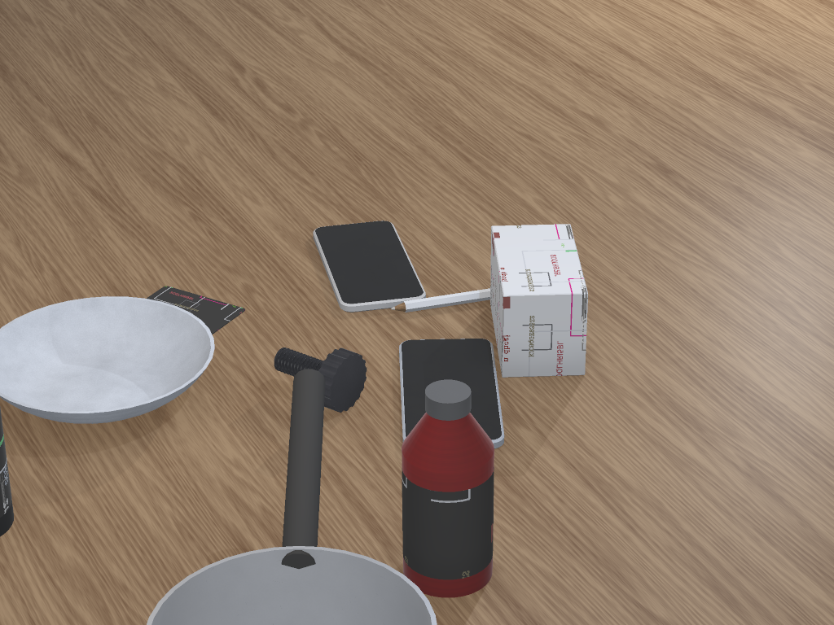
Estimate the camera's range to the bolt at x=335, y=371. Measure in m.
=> Depth: 1.50m.
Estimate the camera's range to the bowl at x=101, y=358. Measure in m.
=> Depth: 1.59m.
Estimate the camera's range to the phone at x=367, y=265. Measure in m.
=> Depth: 1.73m.
